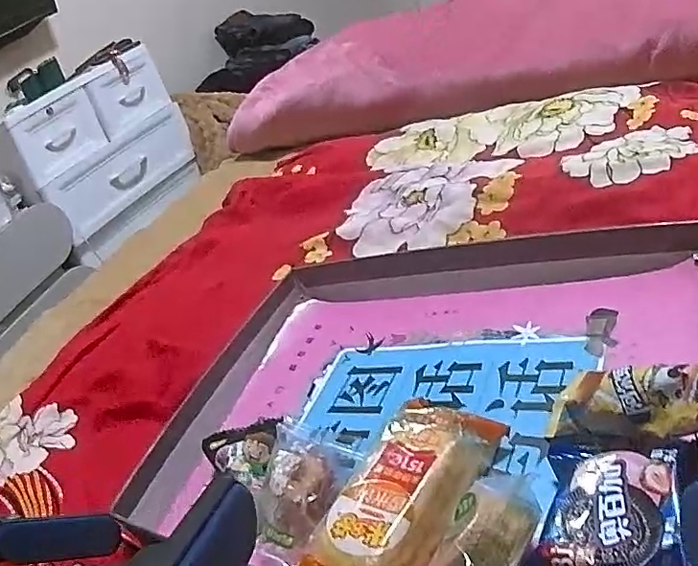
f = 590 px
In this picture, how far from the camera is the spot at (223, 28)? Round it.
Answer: 228 cm
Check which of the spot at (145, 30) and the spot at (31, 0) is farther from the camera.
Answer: the spot at (145, 30)
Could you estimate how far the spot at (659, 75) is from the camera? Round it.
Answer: 55 cm
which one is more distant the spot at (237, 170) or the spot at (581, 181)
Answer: the spot at (237, 170)
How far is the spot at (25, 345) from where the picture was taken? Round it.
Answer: 71 cm
